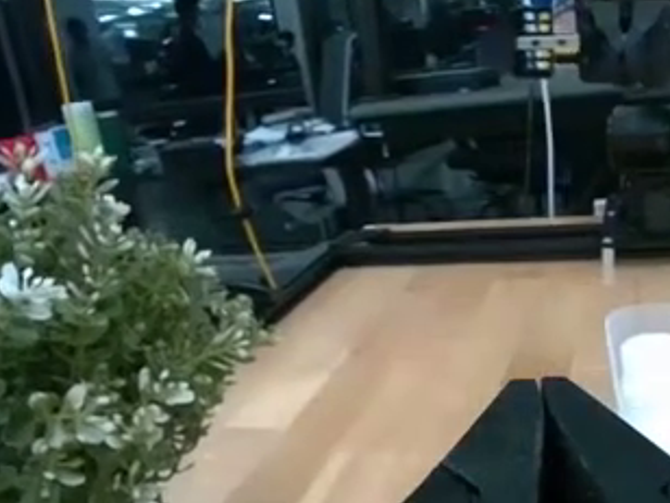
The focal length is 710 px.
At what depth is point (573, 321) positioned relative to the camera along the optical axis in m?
0.58

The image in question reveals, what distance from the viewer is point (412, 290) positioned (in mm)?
726

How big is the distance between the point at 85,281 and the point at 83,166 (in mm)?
50

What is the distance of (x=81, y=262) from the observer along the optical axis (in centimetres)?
27.1

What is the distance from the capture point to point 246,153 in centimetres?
239.9

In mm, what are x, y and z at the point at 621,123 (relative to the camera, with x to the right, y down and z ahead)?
(286, -130, 675)

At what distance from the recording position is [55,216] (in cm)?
28.4

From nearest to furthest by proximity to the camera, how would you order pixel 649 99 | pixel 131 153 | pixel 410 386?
pixel 410 386 → pixel 649 99 → pixel 131 153

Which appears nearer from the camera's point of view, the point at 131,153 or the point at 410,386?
the point at 410,386

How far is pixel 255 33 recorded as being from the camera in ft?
12.03

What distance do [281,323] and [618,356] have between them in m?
0.39

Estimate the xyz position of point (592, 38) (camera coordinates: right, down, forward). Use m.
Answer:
(0.194, -0.162, 0.513)

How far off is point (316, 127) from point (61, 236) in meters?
2.43

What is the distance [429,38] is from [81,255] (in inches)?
43.02

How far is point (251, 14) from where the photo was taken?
3.66m

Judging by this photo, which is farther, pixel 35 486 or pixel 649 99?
pixel 649 99

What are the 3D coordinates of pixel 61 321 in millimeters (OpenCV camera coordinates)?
(-90, 24, 257)

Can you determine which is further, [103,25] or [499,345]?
[103,25]

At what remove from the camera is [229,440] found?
1.643ft

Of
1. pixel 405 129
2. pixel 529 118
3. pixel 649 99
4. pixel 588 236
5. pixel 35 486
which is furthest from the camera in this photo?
pixel 405 129

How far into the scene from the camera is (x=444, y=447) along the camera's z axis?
436 millimetres

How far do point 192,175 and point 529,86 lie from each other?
60.42 inches

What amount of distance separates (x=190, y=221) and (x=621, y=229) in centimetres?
301.1
